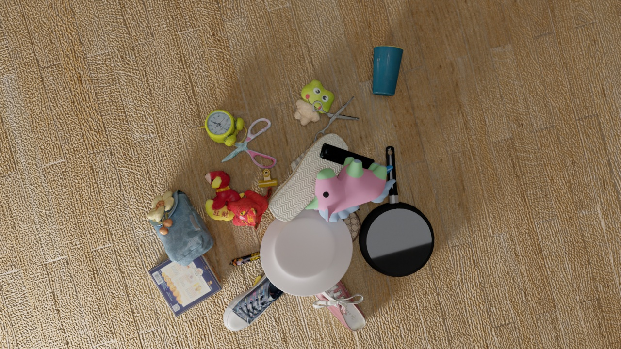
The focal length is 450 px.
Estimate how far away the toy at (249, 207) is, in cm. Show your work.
Endpoints: (226, 205), (268, 205)
Actual size ≈ 10.7 cm
Size in pixels = 268 − 226 = 42 px
Distance = focal length × actual size ÷ size in pixels = 450 × 10.7 ÷ 42 = 114.6 cm
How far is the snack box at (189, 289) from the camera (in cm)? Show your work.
Endpoints: (161, 293), (209, 263)
Actual size ≈ 14.9 cm
Size in pixels = √((209 − 161)² + (293 − 263)²) = 57 px
Distance = focal length × actual size ÷ size in pixels = 450 × 14.9 ÷ 57 = 117.6 cm
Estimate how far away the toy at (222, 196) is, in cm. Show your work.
Endpoints: (224, 171), (224, 220)
Actual size ≈ 13.0 cm
Size in pixels = 220 − 171 = 49 px
Distance = focal length × actual size ÷ size in pixels = 450 × 13.0 ÷ 49 = 119.4 cm
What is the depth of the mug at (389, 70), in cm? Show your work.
Endpoints: (388, 45), (385, 95)
Actual size ≈ 13.3 cm
Size in pixels = √((388 − 385)² + (95 − 45)²) = 50 px
Distance = focal length × actual size ÷ size in pixels = 450 × 13.3 ÷ 50 = 119.7 cm
